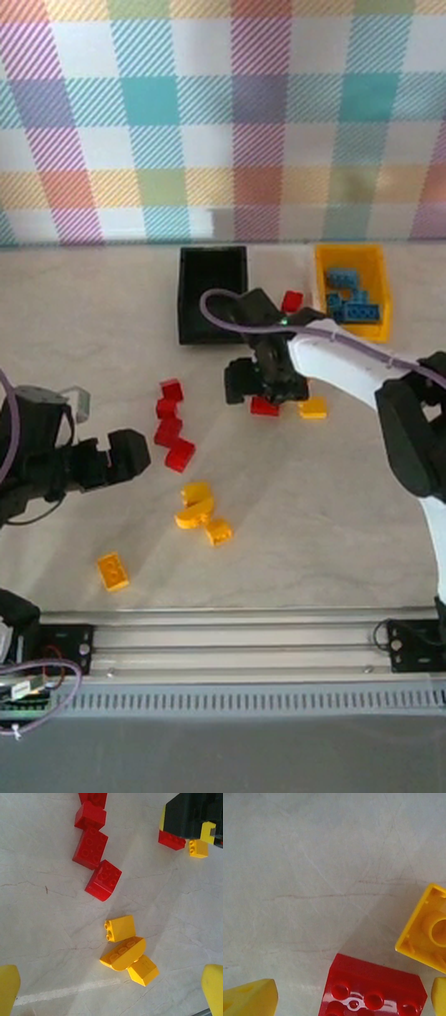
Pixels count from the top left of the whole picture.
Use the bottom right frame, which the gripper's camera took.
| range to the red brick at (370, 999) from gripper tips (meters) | 0.009 |
